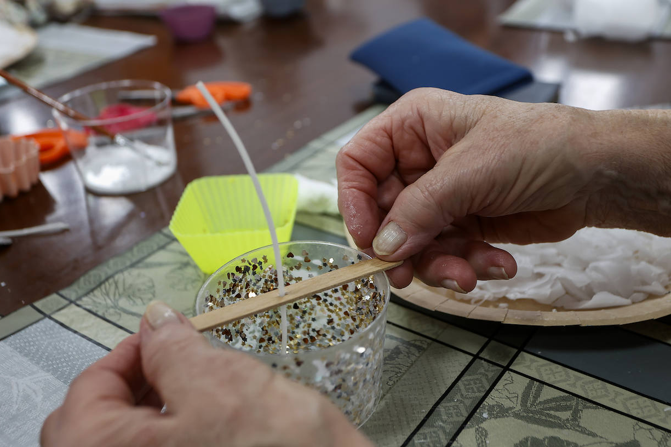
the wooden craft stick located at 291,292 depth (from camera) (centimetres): 37.0
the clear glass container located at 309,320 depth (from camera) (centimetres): 40.5
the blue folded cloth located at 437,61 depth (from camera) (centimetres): 64.2
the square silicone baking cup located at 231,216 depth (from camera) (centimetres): 49.3
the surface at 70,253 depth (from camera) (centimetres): 49.4
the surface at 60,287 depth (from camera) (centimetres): 46.1
